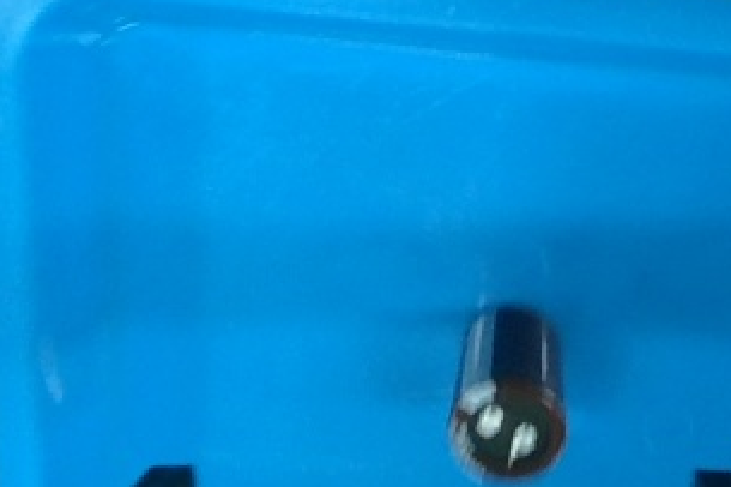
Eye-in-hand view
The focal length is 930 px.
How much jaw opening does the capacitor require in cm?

Around 2.7 centimetres across.

